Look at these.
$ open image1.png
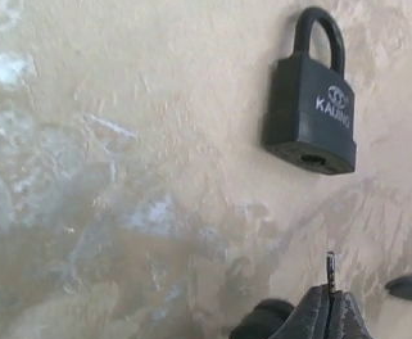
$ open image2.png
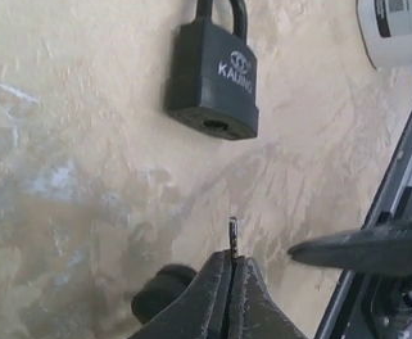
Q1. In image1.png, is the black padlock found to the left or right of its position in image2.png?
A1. Right.

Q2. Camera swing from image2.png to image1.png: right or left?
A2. Left.

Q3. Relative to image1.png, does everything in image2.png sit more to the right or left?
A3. Left.

